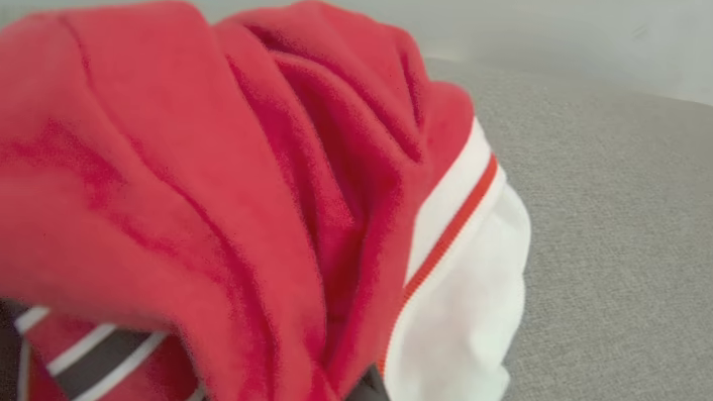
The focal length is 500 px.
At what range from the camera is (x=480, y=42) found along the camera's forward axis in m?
0.590

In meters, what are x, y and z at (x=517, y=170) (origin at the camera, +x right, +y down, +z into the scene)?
(0.078, -0.014, 0.252)

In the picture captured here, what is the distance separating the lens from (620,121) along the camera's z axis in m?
0.319

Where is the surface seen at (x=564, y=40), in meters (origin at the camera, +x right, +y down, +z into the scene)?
(0.235, -0.180, 0.609)

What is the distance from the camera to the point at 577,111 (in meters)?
0.309

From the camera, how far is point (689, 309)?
230 mm

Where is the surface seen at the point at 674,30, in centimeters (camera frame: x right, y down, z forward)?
(36.4, -19.3, 61.6)

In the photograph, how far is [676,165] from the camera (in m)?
0.311

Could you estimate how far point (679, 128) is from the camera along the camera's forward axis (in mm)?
347

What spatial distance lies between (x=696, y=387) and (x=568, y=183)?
0.109 metres

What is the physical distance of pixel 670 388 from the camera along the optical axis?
0.200m

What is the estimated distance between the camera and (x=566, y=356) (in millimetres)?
192

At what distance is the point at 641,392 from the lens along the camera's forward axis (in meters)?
0.194
